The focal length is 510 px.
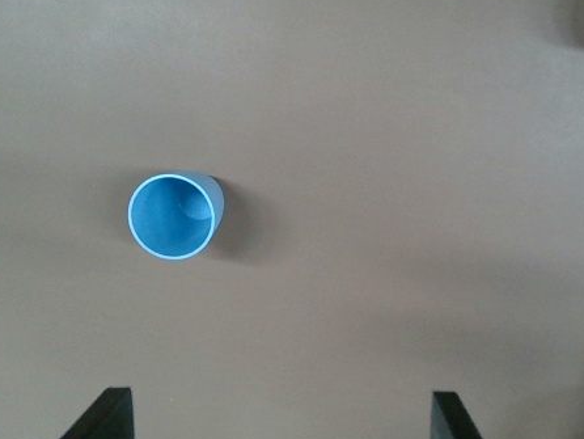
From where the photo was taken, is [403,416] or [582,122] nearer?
[582,122]

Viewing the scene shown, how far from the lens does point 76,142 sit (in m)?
0.558

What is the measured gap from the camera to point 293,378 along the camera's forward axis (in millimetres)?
605

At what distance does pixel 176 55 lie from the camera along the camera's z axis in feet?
1.744

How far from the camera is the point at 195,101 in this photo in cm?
54.1

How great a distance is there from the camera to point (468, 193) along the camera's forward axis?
0.543 meters

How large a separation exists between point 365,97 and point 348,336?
271mm

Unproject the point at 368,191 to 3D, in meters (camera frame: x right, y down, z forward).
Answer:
(0.084, -0.030, 0.550)

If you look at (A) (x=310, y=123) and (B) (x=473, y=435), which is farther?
(A) (x=310, y=123)

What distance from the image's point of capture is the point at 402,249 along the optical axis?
0.562 m

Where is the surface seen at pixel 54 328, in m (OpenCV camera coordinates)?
(-0.278, 0.128, 0.608)

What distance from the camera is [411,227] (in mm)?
555

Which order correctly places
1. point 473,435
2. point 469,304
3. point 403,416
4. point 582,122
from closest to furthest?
point 473,435 → point 582,122 → point 469,304 → point 403,416

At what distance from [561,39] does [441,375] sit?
1.291 ft

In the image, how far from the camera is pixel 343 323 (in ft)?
1.920

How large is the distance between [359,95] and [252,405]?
38.5cm

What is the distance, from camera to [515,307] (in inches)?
22.37

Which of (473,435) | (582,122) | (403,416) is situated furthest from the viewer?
(403,416)

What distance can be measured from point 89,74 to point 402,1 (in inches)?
13.10

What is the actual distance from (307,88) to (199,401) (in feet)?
1.278

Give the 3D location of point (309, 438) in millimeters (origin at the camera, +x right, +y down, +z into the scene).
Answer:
(22, 269, 622)

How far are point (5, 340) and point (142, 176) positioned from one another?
0.264m

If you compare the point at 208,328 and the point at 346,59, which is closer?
the point at 346,59
